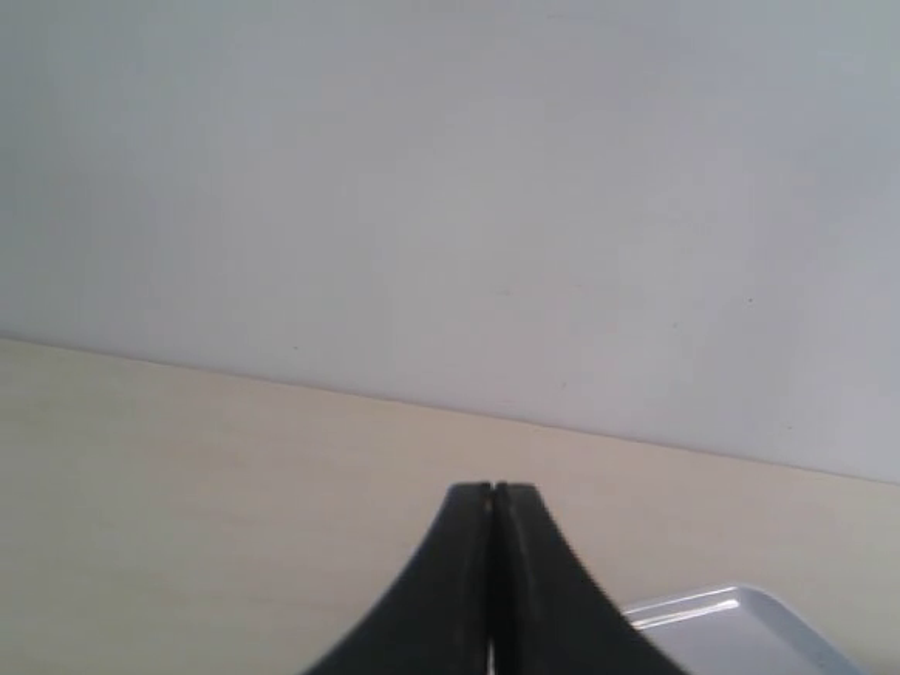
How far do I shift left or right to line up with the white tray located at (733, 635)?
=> right: 15.8 centimeters
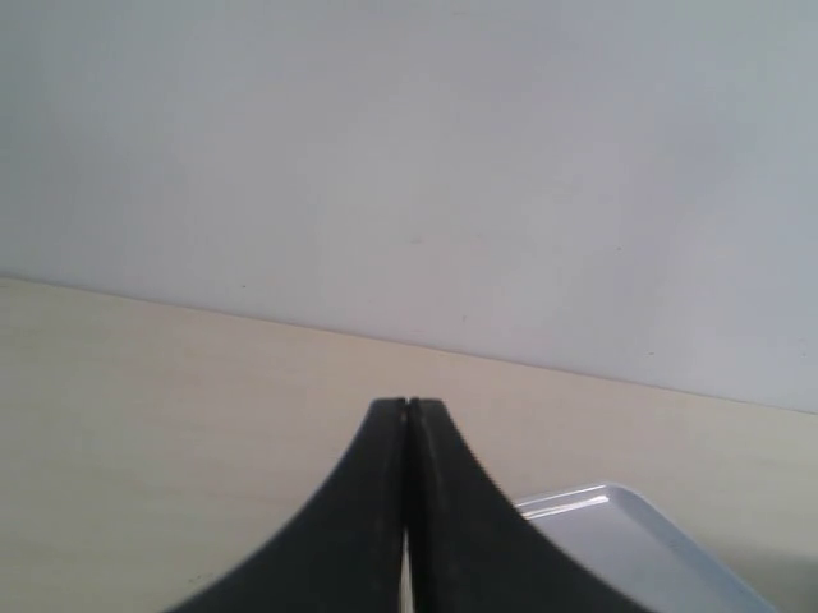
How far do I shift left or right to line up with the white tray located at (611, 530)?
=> right: 16.1 centimeters
